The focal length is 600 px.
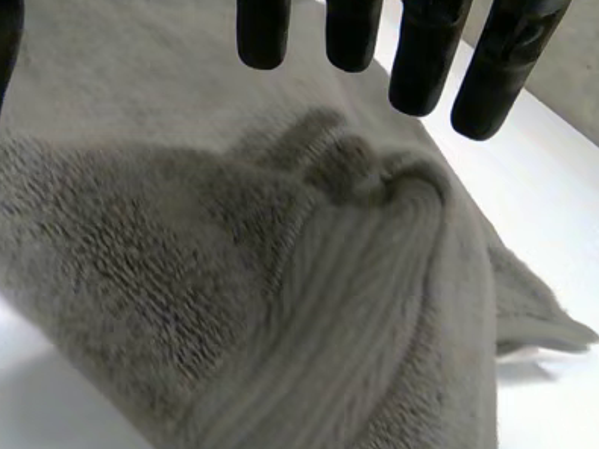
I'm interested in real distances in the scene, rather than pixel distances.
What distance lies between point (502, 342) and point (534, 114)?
0.452m

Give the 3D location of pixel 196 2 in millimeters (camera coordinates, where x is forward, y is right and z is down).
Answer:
(364, -62, -133)

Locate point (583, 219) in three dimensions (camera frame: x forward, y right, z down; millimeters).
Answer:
(472, 212, -3)

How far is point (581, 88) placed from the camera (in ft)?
2.283

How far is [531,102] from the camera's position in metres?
0.688

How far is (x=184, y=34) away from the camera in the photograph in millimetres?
325

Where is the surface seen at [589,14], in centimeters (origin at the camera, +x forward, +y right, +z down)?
(67.9, 30.5, -22.2)

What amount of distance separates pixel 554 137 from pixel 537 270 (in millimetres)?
306

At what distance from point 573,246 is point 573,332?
0.132 m

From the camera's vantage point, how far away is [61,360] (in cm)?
16.3

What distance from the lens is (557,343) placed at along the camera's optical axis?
0.943 ft

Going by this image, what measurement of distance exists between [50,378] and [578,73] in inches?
26.96

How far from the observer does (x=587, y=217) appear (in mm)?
476

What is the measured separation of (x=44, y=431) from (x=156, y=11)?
25.1 centimetres

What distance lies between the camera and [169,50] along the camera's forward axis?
0.306 metres

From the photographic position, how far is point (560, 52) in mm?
702

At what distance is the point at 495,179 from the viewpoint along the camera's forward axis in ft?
1.432
